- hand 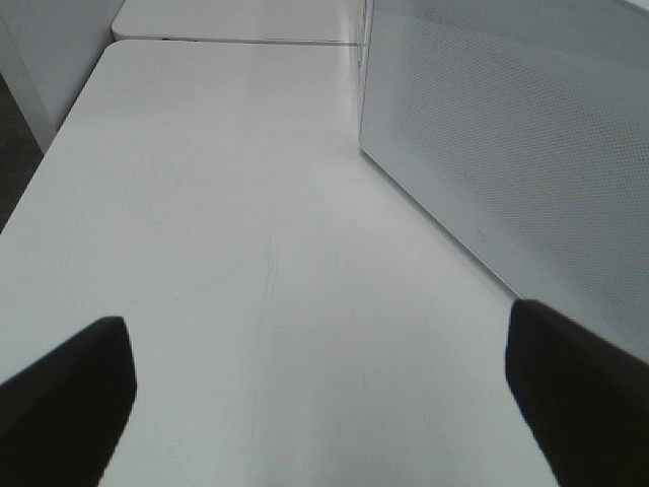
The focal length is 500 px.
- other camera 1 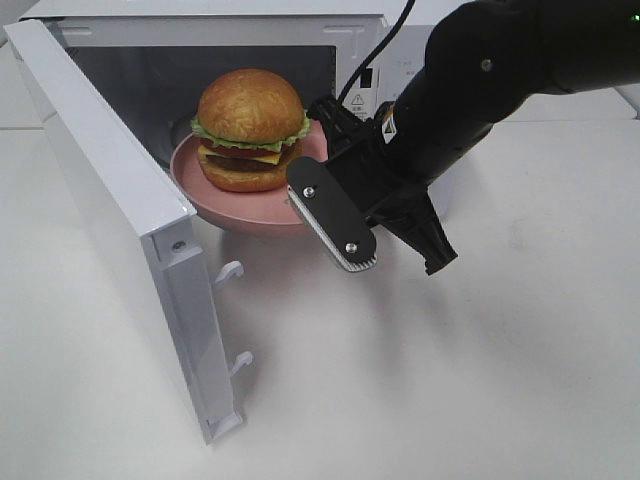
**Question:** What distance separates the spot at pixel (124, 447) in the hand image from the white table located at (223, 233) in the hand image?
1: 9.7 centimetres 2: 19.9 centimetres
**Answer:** 2

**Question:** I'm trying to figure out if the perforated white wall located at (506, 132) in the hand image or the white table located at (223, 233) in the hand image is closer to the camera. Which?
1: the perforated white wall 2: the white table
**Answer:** 1

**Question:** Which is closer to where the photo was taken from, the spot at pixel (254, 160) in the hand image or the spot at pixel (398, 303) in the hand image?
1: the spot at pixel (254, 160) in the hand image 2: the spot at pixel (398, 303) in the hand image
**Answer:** 2

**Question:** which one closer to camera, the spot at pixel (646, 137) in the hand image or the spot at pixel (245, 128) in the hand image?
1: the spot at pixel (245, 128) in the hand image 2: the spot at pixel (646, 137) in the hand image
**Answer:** 2

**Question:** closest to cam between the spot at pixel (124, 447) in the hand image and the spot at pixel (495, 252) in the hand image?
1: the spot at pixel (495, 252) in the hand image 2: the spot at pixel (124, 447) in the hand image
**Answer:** 2

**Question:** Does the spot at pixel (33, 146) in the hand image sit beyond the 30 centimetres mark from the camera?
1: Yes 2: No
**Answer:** 1

